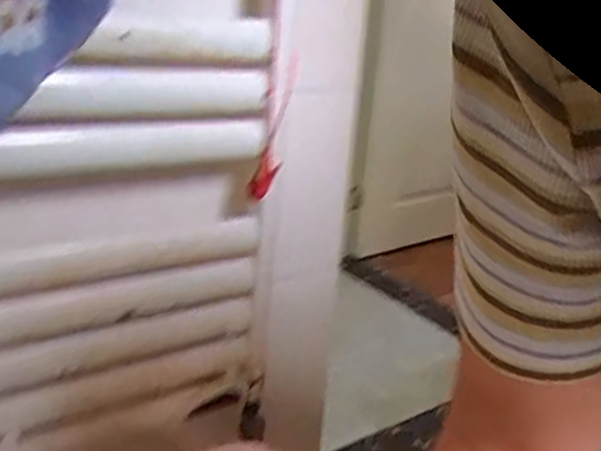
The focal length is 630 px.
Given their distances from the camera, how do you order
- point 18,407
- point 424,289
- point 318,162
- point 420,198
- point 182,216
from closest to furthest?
point 18,407 → point 182,216 → point 318,162 → point 424,289 → point 420,198

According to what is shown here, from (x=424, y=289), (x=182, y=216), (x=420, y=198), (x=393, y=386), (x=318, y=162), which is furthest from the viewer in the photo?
(x=420, y=198)

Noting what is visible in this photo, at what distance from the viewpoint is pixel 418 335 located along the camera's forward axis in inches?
88.33

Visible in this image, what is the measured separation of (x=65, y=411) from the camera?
804 mm

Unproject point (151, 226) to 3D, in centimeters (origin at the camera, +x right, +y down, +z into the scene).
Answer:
(-19.5, 0.2, 82.9)

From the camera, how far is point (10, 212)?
68.8 cm

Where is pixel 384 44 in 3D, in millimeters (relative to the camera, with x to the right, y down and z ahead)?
(313, -677, 2372)

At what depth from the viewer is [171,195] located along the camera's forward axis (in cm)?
84.4

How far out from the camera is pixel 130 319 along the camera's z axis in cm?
81.6

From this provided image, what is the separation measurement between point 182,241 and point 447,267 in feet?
5.846

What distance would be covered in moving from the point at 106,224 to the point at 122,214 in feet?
0.078

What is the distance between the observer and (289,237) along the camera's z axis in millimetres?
950

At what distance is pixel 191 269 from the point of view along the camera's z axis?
33.75 inches

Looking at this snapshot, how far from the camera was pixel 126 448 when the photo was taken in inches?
34.98

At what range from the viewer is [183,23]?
0.790 metres

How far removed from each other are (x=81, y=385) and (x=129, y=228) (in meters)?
0.207

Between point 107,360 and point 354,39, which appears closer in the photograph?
point 107,360

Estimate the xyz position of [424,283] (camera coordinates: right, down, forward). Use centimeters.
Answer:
(46.4, 21.9, 237.2)

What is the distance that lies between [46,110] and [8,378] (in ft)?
1.066

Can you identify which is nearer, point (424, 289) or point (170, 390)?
point (170, 390)

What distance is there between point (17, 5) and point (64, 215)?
24.7 centimetres

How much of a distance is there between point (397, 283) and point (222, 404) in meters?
1.444

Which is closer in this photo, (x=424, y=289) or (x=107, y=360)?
(x=107, y=360)
